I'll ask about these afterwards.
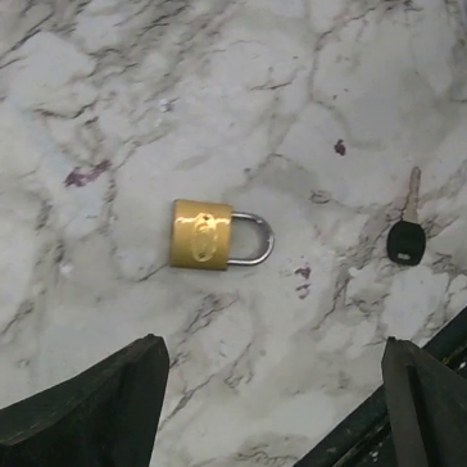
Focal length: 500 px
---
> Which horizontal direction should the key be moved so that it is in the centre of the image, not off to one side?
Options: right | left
left
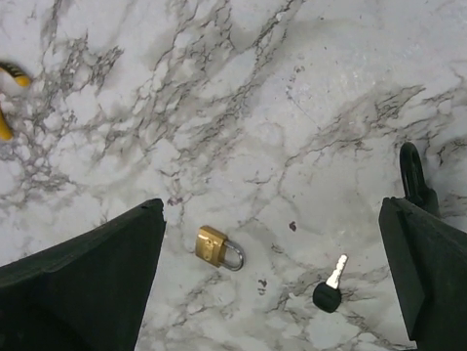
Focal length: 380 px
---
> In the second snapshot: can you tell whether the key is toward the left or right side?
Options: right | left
right
